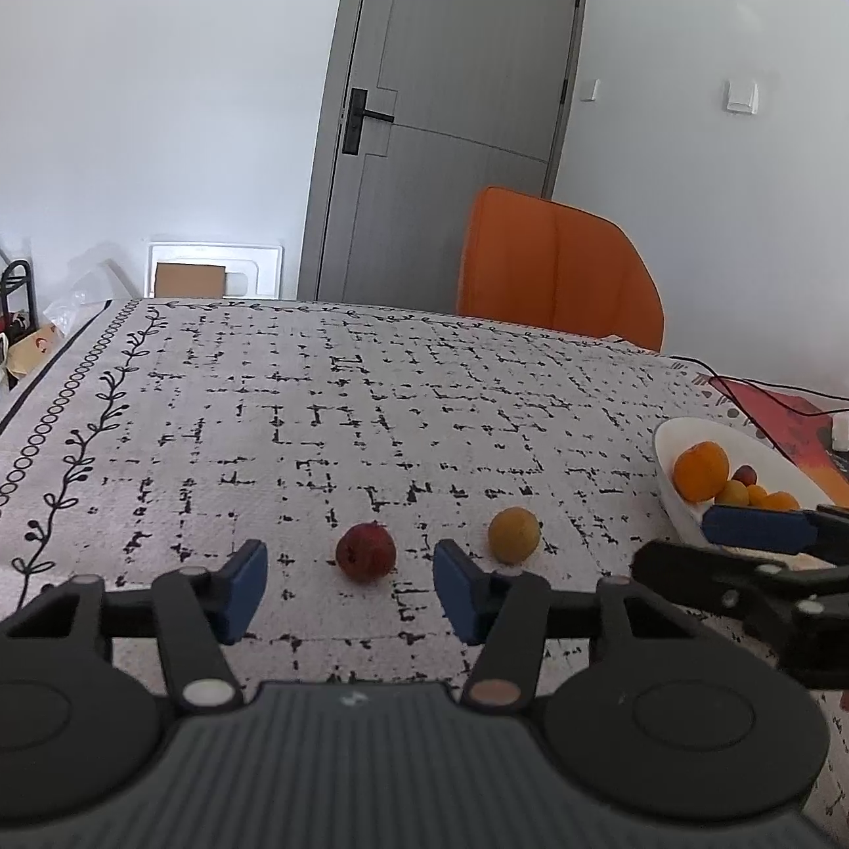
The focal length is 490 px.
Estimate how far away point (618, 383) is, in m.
0.430
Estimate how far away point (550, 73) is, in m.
1.316
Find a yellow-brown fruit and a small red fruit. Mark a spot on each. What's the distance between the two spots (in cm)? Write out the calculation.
Yellow-brown fruit: at (514, 534), depth ≈ 20.9 cm
Small red fruit: at (366, 552), depth ≈ 18.9 cm
Difference in the image plane ≈ 6.7 cm
Depth difference = 20.9 − 18.9 = 2.0 cm
Distance = √(difference in the image plane² + depth difference²) = √(6.7² + 2.0²) = 7.0 cm
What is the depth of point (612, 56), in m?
1.095
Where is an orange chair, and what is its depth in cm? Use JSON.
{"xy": [559, 272], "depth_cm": 79.6}
